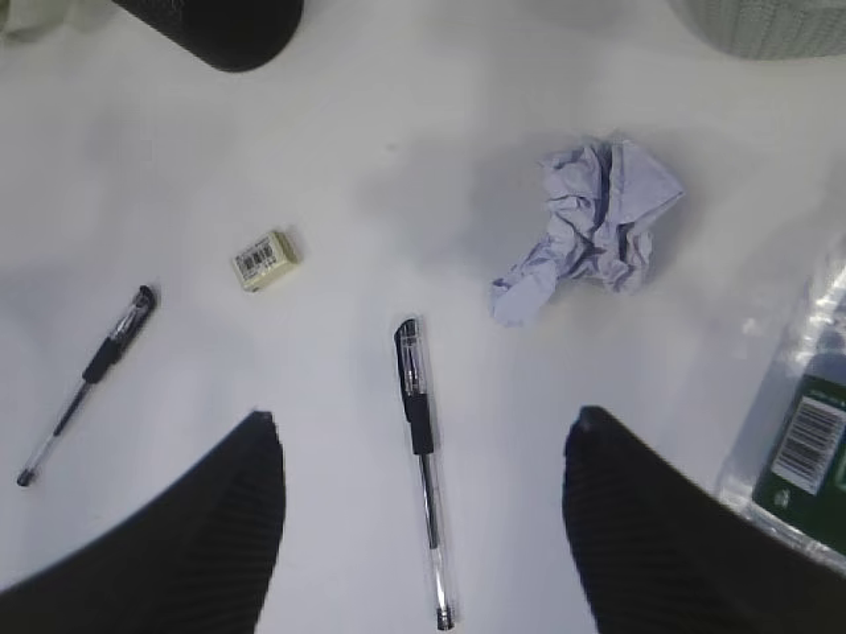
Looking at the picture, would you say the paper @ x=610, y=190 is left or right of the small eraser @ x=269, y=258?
right
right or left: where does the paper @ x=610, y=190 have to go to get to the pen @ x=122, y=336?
left
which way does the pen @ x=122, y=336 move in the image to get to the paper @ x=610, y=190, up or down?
up
